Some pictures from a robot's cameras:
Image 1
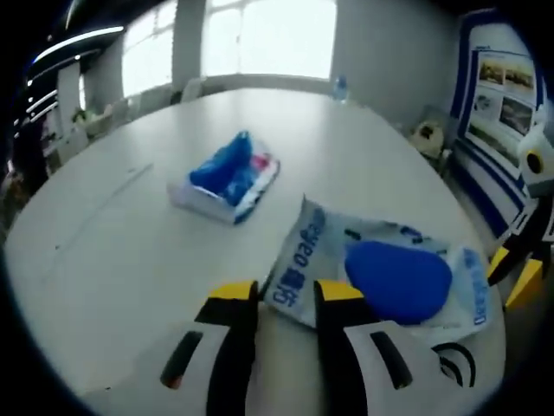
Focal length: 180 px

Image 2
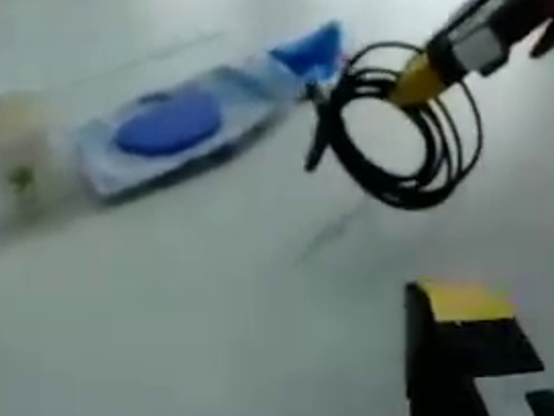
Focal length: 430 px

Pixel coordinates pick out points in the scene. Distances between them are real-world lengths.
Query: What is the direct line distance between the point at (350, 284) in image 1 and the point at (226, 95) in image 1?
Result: 1.253 m
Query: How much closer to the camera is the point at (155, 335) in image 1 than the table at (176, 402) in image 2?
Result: 0.137 m
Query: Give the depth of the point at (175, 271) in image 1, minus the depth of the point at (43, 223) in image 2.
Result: -0.173 m
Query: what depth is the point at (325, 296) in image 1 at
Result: 0.088 m
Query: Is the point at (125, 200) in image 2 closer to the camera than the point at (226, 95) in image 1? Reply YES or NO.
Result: YES
